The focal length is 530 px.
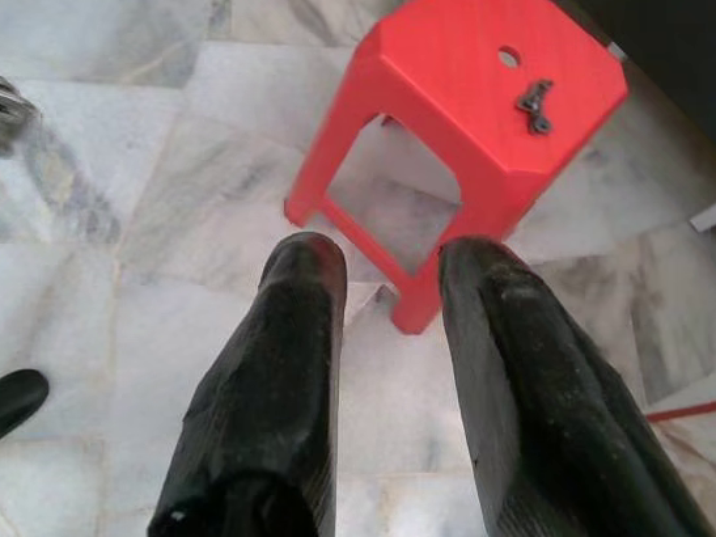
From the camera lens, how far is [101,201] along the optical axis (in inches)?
36.08

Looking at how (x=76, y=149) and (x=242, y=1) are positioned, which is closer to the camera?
(x=76, y=149)

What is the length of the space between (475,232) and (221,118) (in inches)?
23.80

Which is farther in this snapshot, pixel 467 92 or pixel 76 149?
pixel 76 149

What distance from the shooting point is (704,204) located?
1209mm

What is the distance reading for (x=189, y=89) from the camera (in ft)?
3.374

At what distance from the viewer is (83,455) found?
77.7 centimetres

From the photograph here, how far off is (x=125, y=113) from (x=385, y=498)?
82.1 cm

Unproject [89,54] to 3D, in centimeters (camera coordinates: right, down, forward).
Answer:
(-51.3, -40.9, 101.3)

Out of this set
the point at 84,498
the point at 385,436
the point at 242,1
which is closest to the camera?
the point at 84,498

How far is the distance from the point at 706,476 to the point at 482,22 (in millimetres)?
568

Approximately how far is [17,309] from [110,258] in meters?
0.151

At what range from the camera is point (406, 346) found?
93.3 cm

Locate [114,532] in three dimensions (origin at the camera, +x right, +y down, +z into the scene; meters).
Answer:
(-0.340, 0.369, 0.752)

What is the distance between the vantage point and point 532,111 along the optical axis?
586 mm

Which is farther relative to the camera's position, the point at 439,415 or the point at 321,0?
the point at 321,0

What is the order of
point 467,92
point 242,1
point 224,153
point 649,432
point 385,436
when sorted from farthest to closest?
1. point 242,1
2. point 224,153
3. point 385,436
4. point 467,92
5. point 649,432

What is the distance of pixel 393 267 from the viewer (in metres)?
0.846

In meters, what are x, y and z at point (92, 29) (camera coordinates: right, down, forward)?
(-0.519, -0.466, 1.033)

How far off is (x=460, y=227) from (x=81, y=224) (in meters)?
0.637

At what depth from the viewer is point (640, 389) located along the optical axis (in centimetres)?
100.2

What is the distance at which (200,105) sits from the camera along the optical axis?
3.350 ft

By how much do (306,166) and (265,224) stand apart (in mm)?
177
